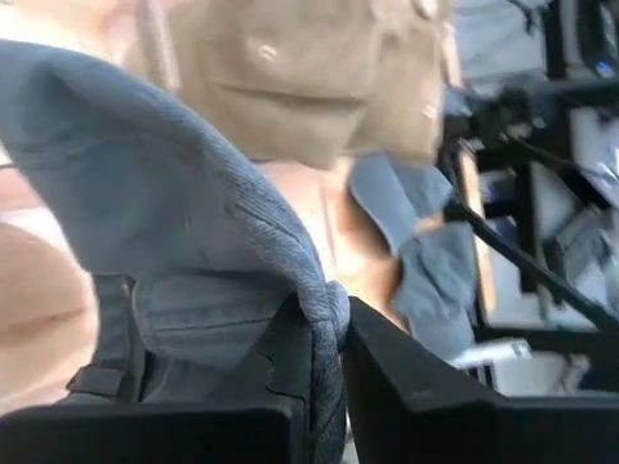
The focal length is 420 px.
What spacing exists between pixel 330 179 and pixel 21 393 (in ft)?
1.286

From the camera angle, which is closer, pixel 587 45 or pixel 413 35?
pixel 413 35

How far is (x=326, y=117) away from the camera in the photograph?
0.967 feet

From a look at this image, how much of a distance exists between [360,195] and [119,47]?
1.080 feet

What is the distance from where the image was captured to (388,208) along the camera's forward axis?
22.32 inches

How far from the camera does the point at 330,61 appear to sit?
270mm

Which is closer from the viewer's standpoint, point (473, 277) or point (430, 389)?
point (430, 389)

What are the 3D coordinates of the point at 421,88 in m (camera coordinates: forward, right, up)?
(0.319, 0.082, 0.107)

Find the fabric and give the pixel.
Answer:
(174,259)

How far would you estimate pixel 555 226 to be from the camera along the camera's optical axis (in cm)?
100.9

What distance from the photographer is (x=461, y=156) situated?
2.601 ft

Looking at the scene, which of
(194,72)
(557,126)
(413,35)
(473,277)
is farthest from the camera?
(557,126)

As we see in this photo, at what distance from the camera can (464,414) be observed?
0.043 m

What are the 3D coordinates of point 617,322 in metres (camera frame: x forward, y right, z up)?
(0.619, 0.435, -0.129)

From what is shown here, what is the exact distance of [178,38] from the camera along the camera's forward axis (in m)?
0.265

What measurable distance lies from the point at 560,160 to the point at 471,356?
0.524 meters

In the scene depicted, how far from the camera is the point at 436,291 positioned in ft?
2.067

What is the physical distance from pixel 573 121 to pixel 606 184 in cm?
25.9
